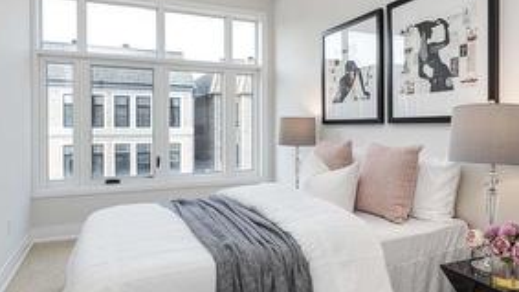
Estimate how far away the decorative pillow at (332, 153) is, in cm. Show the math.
Opposite edges: (314, 152), (353, 152)
Real span ≈ 30.6 cm
Apparent span = 353 − 314 = 39 px
Focal length ≈ 380 px
Distance = focal length × real span ÷ apparent span = 380 × 30.6 ÷ 39 = 298.2 cm
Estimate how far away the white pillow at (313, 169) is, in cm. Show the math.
Opposite edges: (298, 186), (328, 168)
Real span ≈ 28.3 cm
Apparent span = √((328 − 298)² + (186 − 168)²) = 35 px
Distance = focal length × real span ÷ apparent span = 380 × 28.3 ÷ 35 = 307.3 cm
